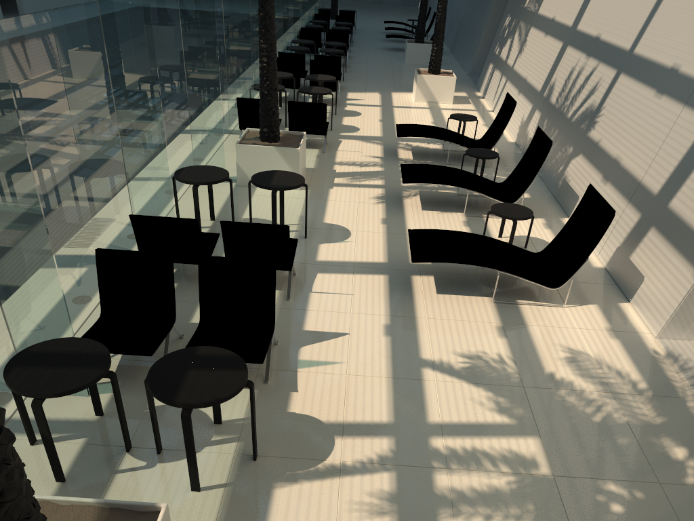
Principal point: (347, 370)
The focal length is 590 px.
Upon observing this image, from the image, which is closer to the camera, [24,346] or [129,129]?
[24,346]

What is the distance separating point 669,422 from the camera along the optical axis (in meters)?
5.16

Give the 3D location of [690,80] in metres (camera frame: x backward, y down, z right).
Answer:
(-6.86, -3.37, 3.98)

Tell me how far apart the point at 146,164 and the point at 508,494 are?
5.27 m

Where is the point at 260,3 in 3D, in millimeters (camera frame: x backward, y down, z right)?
(-8350, -5188, -1221)

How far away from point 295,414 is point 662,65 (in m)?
6.67

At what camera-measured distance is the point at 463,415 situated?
5086mm

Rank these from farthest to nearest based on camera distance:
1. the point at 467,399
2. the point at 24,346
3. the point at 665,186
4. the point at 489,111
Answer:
the point at 489,111, the point at 665,186, the point at 467,399, the point at 24,346

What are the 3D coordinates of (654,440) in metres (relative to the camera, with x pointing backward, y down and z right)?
(-4.96, 0.59, 2.58)

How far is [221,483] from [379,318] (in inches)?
109

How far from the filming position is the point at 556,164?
10.1 meters

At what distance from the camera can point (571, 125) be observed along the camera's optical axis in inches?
390

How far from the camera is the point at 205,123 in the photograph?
9115 millimetres

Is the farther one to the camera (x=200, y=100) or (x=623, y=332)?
(x=200, y=100)

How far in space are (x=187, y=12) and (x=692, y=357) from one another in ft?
25.8

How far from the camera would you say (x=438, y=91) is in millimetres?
15245

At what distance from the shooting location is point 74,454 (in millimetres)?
4451

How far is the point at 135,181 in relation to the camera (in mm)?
6794

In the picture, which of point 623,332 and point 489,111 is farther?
point 489,111

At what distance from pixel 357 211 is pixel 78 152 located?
167 inches

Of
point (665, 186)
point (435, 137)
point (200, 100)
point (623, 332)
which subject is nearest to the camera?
point (623, 332)

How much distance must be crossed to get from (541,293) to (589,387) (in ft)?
6.04

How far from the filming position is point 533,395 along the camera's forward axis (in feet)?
17.6
